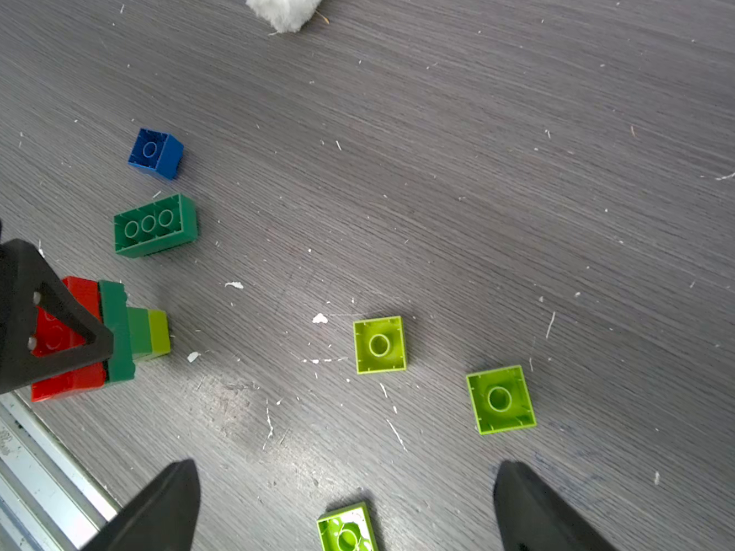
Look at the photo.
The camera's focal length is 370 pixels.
If the photo were read like a map with north at the top, which of the part-built carrot or the blue brick @ [154, 153] would be further north? the blue brick
Which side edge of the image, right or left, would the blue brick @ [154, 153] reach first if pushed sideways along the shortest route out? left
